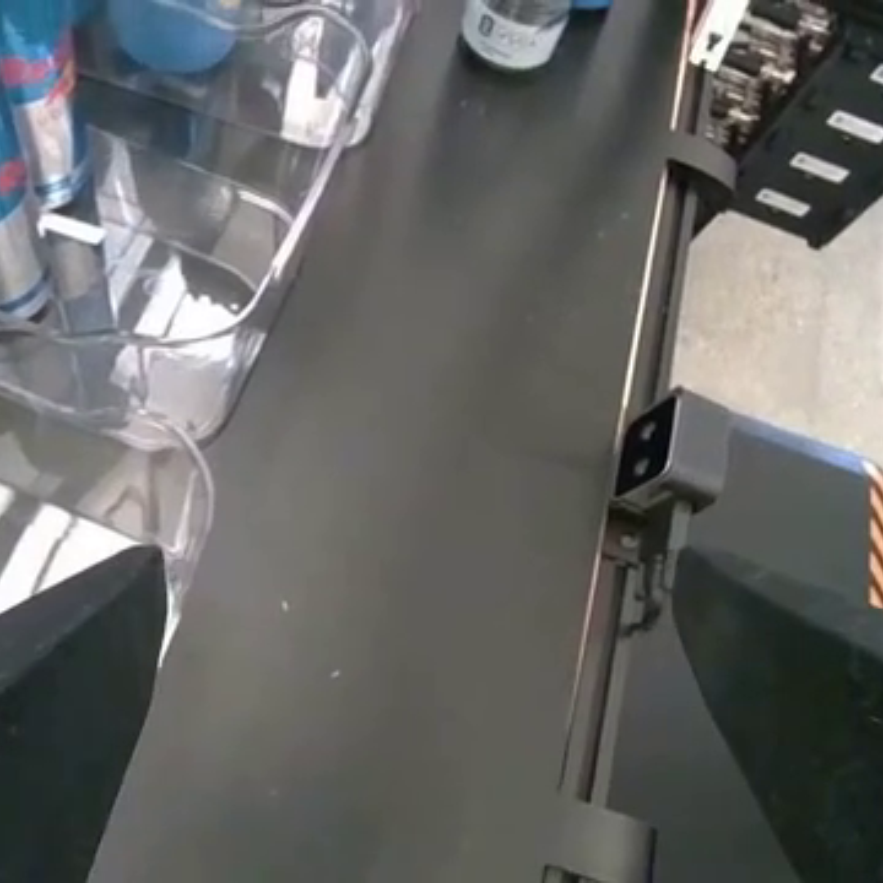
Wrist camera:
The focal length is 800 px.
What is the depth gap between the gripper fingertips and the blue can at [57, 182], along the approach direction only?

28.9 centimetres

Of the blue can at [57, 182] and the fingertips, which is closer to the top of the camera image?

the blue can at [57, 182]

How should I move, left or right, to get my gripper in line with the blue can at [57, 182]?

left

